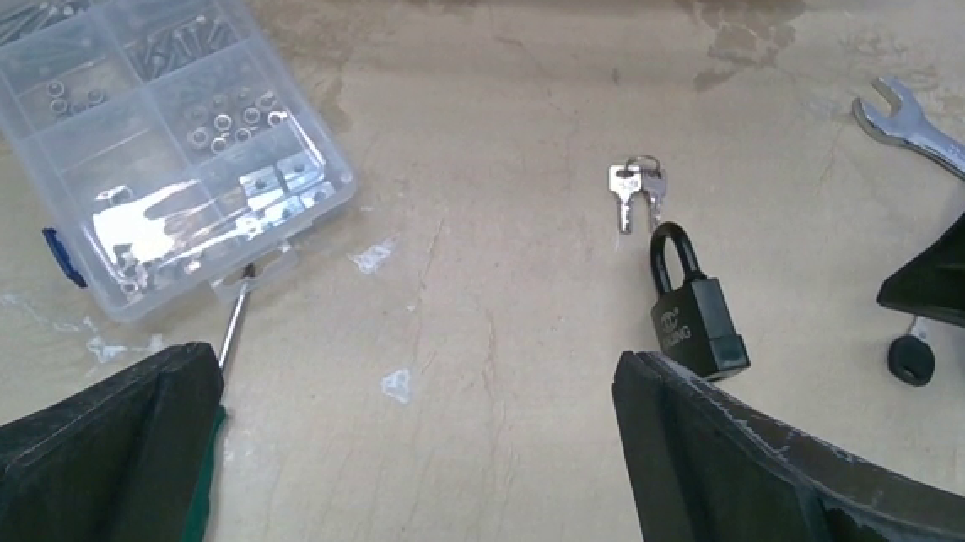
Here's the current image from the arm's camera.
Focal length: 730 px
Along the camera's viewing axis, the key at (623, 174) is 0.432 metres out.
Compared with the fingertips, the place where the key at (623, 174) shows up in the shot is higher.
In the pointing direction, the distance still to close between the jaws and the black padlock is 0.120 metres.
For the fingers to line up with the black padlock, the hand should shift 0.131 metres right.
